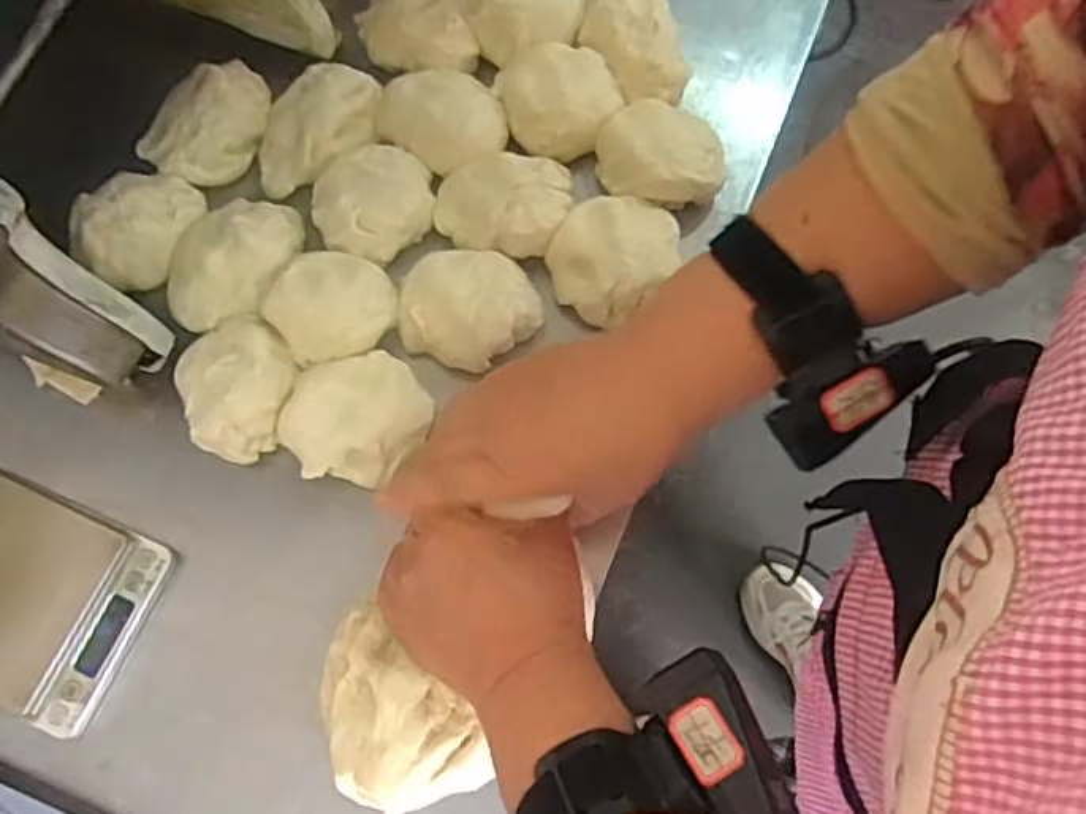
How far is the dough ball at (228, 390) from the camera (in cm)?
48.9
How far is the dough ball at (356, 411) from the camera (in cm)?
48.3
